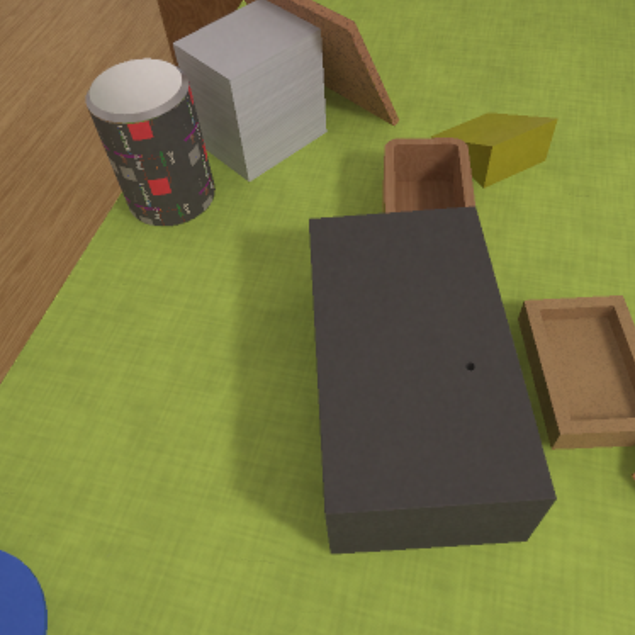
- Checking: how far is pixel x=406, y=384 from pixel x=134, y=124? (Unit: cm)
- 25.8 cm
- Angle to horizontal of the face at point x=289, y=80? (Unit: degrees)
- 90 deg
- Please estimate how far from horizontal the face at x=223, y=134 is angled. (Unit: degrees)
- 90 deg
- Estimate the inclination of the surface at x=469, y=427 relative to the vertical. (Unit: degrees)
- 90 deg
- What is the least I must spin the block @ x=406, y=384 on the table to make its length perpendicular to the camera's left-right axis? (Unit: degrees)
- 2 deg
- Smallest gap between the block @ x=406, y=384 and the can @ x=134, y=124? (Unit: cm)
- 11.9 cm
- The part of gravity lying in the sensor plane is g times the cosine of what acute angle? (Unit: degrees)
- 54 deg
